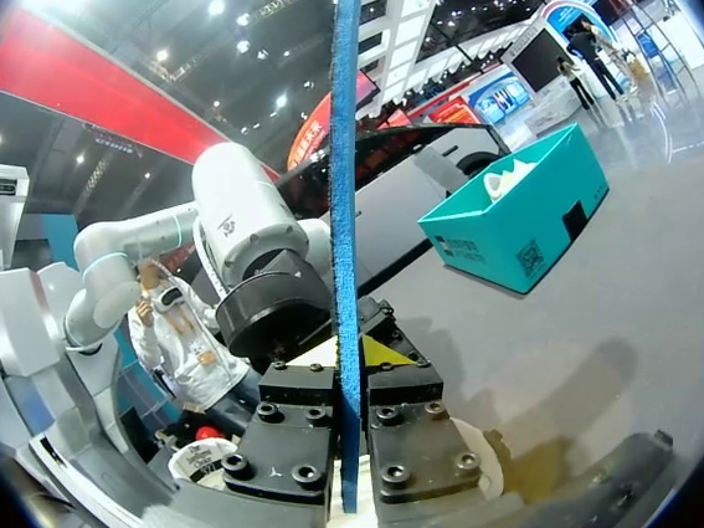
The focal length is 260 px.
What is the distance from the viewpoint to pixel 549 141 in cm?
37.5

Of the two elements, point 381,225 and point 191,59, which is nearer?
point 381,225

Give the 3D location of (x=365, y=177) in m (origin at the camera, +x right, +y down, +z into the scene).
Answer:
(0.142, -0.883, 2.578)

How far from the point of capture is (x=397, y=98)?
6.051 m

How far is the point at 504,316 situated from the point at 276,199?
33.4 centimetres

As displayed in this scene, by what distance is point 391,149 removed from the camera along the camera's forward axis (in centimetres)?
251.6

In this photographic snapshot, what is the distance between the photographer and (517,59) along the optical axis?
4.212m

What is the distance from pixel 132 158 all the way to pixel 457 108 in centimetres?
797.8

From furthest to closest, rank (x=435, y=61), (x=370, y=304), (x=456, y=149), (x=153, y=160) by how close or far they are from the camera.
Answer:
1. (x=435, y=61)
2. (x=153, y=160)
3. (x=456, y=149)
4. (x=370, y=304)

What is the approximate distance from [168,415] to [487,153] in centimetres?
390.2

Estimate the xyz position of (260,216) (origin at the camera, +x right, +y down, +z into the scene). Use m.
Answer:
(-0.084, -0.042, 0.227)

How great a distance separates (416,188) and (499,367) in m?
2.499

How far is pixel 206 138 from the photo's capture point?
462.9 cm

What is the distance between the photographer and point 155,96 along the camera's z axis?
10.603ft

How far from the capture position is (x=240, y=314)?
14.6 cm

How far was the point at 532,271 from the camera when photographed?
315mm

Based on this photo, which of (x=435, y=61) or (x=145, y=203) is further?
(x=435, y=61)

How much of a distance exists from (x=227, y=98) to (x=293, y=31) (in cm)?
200.4

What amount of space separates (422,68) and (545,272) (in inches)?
312.12

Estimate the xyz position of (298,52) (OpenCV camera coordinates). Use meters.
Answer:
(-1.159, -4.555, 4.277)

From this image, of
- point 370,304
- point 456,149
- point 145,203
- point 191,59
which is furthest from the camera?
point 145,203

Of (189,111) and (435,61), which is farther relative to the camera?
(435,61)

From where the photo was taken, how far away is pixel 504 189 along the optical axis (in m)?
0.491
